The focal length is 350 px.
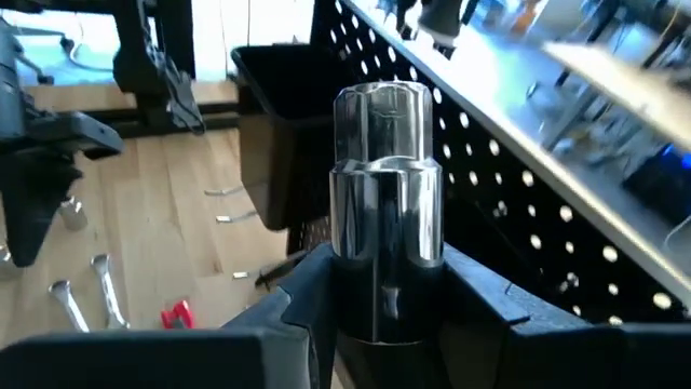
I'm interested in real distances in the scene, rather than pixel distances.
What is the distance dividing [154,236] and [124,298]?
0.355 ft

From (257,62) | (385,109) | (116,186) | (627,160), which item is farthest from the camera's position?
(627,160)

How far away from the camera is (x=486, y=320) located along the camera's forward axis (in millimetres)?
65

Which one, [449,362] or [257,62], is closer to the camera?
[449,362]

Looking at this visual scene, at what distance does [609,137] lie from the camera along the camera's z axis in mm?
2349

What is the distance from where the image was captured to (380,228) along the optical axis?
0.079 metres

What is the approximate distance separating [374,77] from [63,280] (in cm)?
50.7

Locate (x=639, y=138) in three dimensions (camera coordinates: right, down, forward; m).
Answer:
(1.828, -0.367, 2.200)

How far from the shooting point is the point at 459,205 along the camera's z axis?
227mm

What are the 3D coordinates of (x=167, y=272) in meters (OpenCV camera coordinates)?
(-0.278, 0.115, 0.524)

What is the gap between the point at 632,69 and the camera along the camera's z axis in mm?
2401

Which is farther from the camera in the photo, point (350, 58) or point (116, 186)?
point (116, 186)

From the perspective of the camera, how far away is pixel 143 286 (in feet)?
1.644

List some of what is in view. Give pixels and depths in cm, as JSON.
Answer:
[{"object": "silver socket", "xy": [385, 185], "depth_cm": 7.8}]

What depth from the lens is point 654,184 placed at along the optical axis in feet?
6.347

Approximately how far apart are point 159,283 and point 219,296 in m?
0.089

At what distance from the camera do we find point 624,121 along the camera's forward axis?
227.9cm

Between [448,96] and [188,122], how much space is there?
65.1 cm
